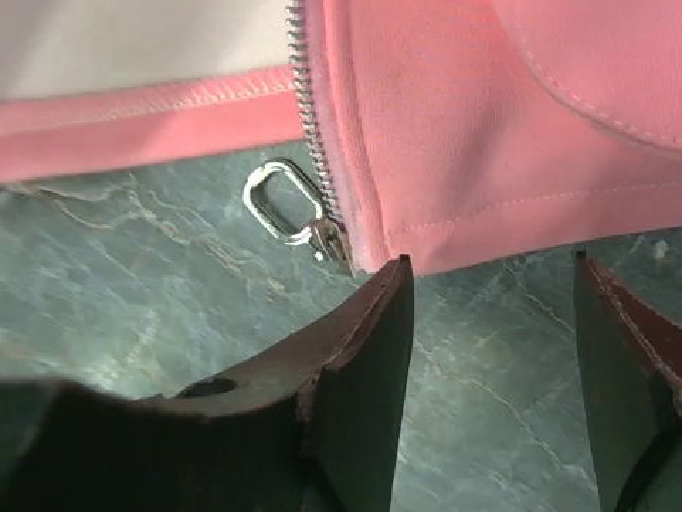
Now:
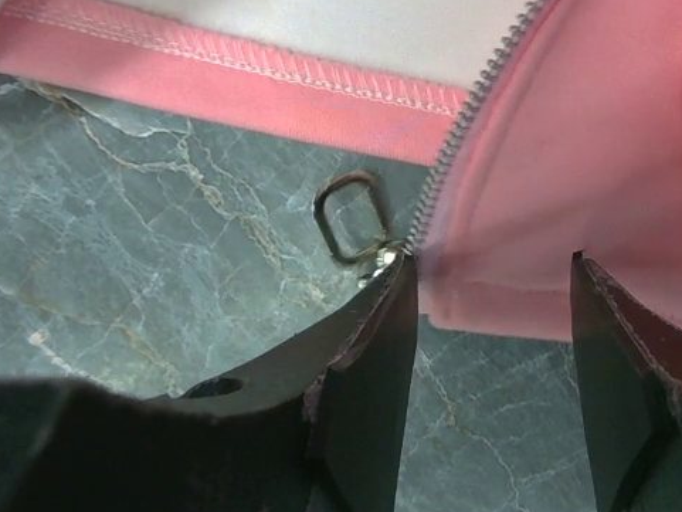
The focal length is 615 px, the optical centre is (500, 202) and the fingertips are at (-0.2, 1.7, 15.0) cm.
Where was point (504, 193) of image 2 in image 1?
[385, 134]
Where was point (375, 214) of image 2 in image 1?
[307, 198]
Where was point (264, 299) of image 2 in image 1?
[238, 306]
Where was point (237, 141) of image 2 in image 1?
[170, 175]
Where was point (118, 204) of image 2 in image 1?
[104, 262]
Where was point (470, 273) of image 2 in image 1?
[392, 221]
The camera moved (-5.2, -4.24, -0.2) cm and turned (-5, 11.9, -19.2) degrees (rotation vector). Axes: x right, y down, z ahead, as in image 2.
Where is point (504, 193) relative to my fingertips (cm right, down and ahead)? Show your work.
In image 1: (385, 134)
Lens distortion: small
Corrected for the turn = (385, 134) rotated by (5, -11.9, 19.2) degrees = (286, 15)
Shift in x = 286 - 504 = -218 px
Pixels from centre = 286 - 500 = -214 px
Depth = (focal length × move right - pixels from centre × move ahead) / shift = (615 × (-5.2) - (-214) × (-0.2)) / (-218) = (-3198 - 42.8) / (-218) = -3240.8 / (-218) = 14.9 cm
Right of the camera = (x - centre x) × depth / focal length = (504 - 500) × 14.9 / 615 = 0.1 cm
Down from the camera = (y - centre y) × depth / focal length = (193 - 202) × 14.9 / 615 = -0.2 cm
Offset = (right, down, depth) - fingertips = (0.1, -0.2, 14.9) - (-0.2, 1.7, 15.0) = (0.3, -1.9, -0.1) cm
Between the fingers? maybe
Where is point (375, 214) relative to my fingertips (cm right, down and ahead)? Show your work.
In image 1: (307, 198)
Lens distortion: small
Corrected for the turn = (307, 198) rotated by (5, -11.9, 19.2) degrees = (178, 49)
Shift in x = 178 - 375 = -197 px
Pixels from centre = 178 - 500 = -322 px
Depth = (focal length × move right - pixels from centre × move ahead) / shift = (615 × (-5.2) - (-322) × (-0.2)) / (-197) = (-3198 - 64.4) / (-197) = -3262.4 / (-197) = 16.6 cm
Right of the camera = (x - centre x) × depth / focal length = (375 - 500) × 16.6 / 615 = -3.4 cm
Down from the camera = (y - centre y) × depth / focal length = (214 - 202) × 16.6 / 615 = 0.3 cm
Offset = (right, down, depth) - fingertips = (-3.4, 0.3, 16.6) - (-0.2, 1.7, 15.0) = (-3.2, -1.4, 1.6) cm
Between the fingers? no
